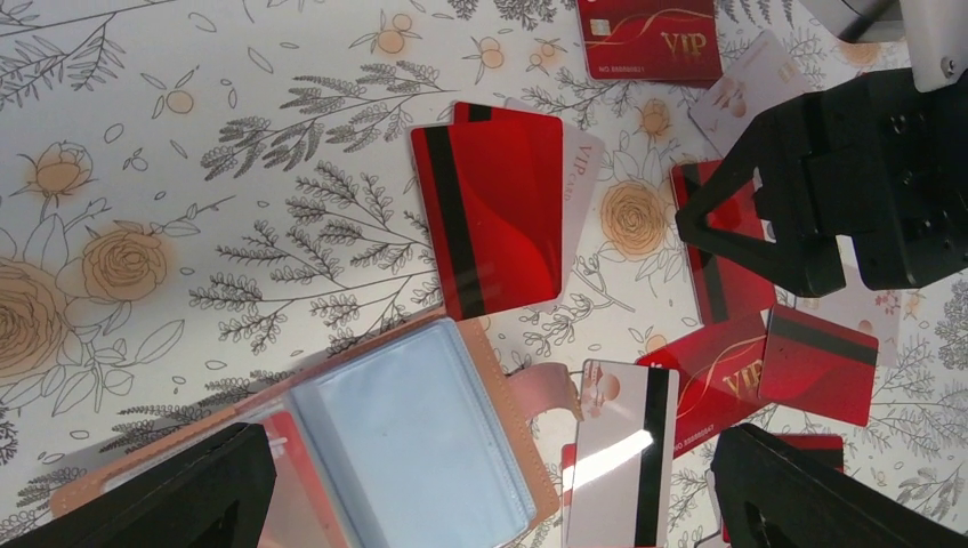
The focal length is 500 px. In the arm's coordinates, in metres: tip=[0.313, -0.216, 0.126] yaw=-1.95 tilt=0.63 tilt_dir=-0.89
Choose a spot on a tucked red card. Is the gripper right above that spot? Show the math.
Tucked red card: at (821, 354)
Where the gripper would land: (405, 387)
Offset right in the picture ≈ 0.240 m
Offset up in the picture ≈ 0.005 m
Picture right, in the arm's axes = (cos(yaw), sin(yaw)) = (cos(-1.95), sin(-1.95)) = (-0.370, -0.929)
Picture up, in the arm's axes = (-sin(yaw), cos(yaw)) = (0.929, -0.370)
Move = offset right * picture right + offset up * picture up = 0.240 * (-0.370, -0.929) + 0.005 * (0.929, -0.370) = (-0.084, -0.225) m
New position = tip + move = (0.313, -0.216) + (-0.084, -0.225) = (0.229, -0.441) m
Distance to move = sqrt((-0.084)^2 + (-0.225)^2) = 0.240 m
Lined up (within 0.02 m)? 0.240 >= 0.02, so no
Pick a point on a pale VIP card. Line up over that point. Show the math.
Pale VIP card: at (760, 82)
Where the gripper would land: (405, 387)
Offset right in the picture ≈ 0.205 m
Offset up in the picture ≈ 0.161 m
Picture right, in the arm's axes = (cos(yaw), sin(yaw)) = (cos(-1.95), sin(-1.95)) = (-0.370, -0.929)
Picture up, in the arm's axes = (-sin(yaw), cos(yaw)) = (0.929, -0.370)
Move = offset right * picture right + offset up * picture up = 0.205 * (-0.370, -0.929) + 0.161 * (0.929, -0.370) = (0.074, -0.250) m
New position = tip + move = (0.313, -0.216) + (0.074, -0.250) = (0.387, -0.466) m
Distance to move = sqrt(0.074^2 + (-0.250)^2) = 0.261 m
Lined up to begin with (within 0.02 m)? 0.261 >= 0.02, so no
